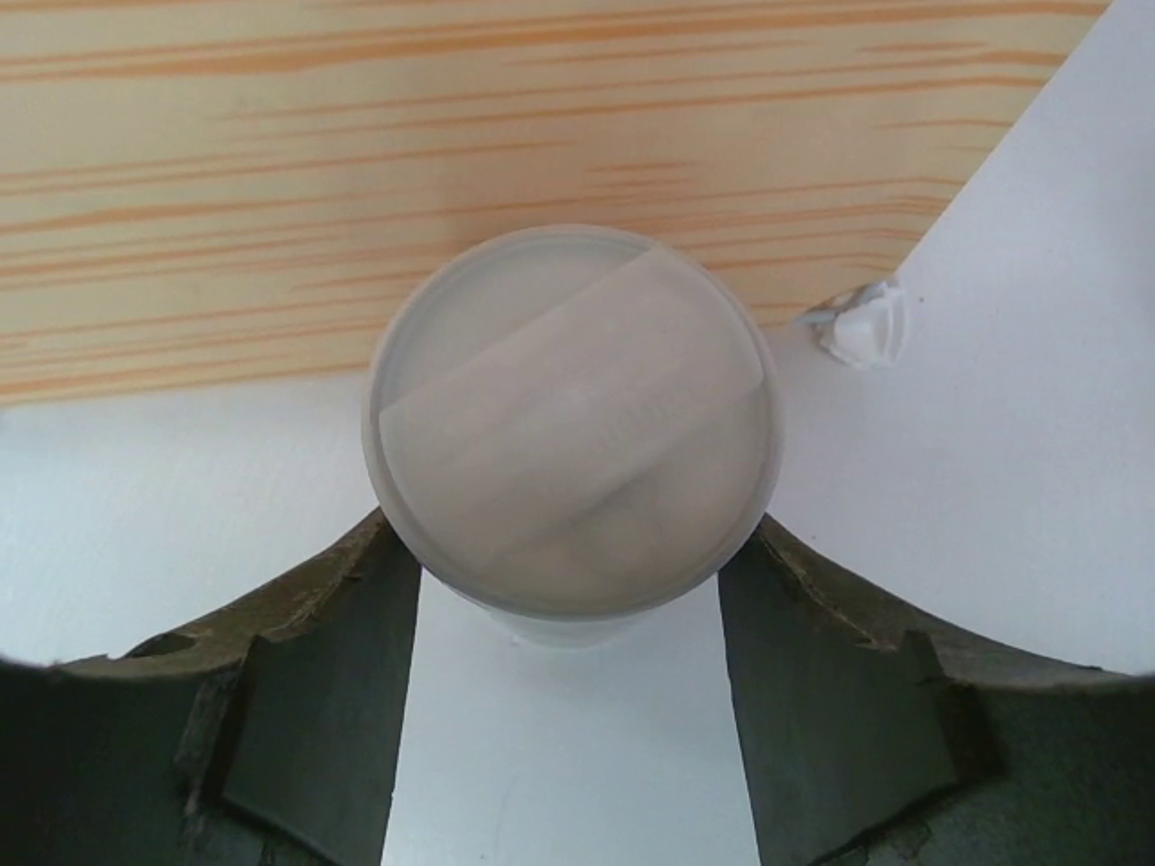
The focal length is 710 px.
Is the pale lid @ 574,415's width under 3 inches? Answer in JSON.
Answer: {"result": true}
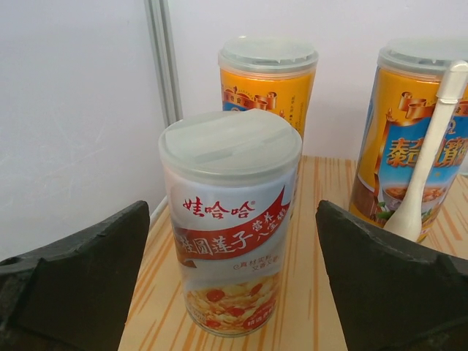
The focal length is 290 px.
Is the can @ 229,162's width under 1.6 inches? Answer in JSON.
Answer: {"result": false}
